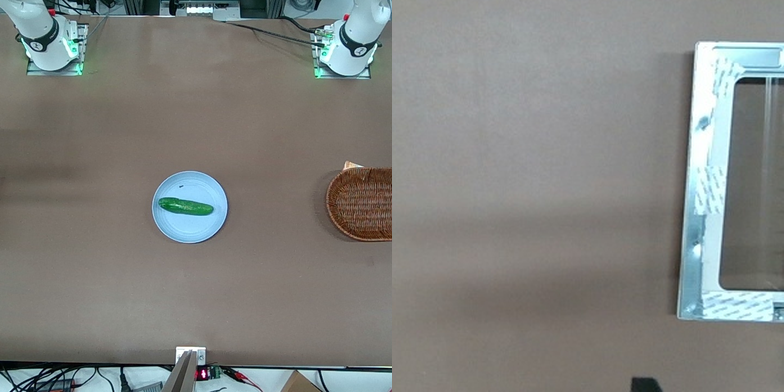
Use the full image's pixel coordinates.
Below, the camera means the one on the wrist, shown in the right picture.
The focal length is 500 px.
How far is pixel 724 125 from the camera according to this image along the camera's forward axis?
0.53 meters

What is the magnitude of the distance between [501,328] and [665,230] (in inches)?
8.52

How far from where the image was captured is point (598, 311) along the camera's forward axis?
0.57m

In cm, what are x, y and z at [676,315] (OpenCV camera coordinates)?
(10.0, 13.8, 58.4)

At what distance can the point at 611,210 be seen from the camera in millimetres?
559

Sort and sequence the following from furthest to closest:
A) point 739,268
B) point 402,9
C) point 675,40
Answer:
point 739,268
point 675,40
point 402,9

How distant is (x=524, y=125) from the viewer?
0.53 metres

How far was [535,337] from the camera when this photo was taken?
1.855 ft

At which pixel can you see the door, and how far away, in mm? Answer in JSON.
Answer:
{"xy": [756, 201], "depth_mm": 581}

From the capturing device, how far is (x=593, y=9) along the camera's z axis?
52.9cm

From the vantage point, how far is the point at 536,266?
1.822 feet

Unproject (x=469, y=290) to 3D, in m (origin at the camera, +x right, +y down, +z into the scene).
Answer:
(-0.134, 0.106, 0.548)

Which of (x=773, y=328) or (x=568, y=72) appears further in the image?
(x=773, y=328)

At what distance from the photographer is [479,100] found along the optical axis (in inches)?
20.64

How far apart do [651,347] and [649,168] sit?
20.8 centimetres

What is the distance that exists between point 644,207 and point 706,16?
0.701 feet

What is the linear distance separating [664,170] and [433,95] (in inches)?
10.37
